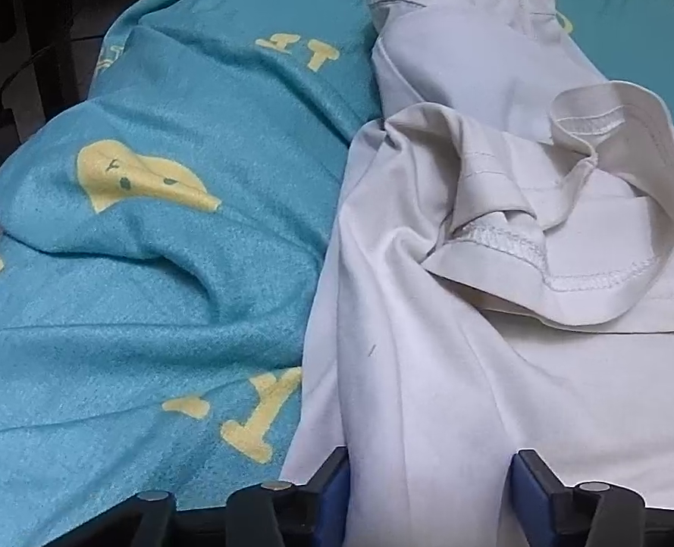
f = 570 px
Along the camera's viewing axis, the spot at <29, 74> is eighty-three centimetres out.
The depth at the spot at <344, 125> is twenty-five centimetres.
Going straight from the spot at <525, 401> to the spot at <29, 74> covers ninety-seven centimetres.
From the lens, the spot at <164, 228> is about twenty centimetres away.
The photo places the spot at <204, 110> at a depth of twenty-six centimetres.
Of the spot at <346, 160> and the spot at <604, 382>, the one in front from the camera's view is the spot at <604, 382>.
